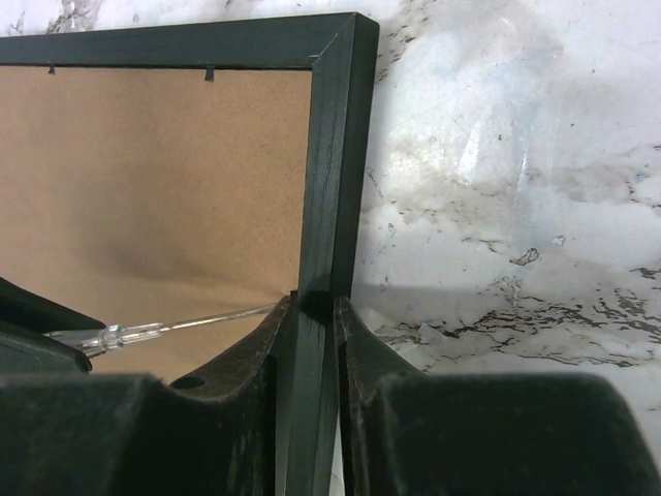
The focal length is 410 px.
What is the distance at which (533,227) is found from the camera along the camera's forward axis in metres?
0.12

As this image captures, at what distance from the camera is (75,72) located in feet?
0.72

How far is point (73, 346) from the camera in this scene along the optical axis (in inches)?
6.14

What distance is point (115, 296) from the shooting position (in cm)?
24.5

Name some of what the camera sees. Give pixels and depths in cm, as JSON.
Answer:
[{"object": "screwdriver shaft", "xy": [206, 320], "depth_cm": 19.9}]

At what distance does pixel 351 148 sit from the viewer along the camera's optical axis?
13.7 cm

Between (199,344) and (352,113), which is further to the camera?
(199,344)

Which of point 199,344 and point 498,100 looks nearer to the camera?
point 498,100

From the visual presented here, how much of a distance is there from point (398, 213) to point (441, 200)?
0.053 feet

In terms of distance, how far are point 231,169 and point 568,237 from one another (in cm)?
12.6

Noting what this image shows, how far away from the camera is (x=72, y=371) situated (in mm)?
149

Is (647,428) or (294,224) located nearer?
(647,428)

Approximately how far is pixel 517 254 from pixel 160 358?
7.88 inches

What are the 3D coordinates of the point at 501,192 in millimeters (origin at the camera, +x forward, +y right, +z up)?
(119, 50, 17)

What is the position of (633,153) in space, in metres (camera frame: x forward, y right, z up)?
(0.100, 0.075, 0.024)

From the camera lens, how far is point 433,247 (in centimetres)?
13.5

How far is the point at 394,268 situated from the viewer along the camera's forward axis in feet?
0.48

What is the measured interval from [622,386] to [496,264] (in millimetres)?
47
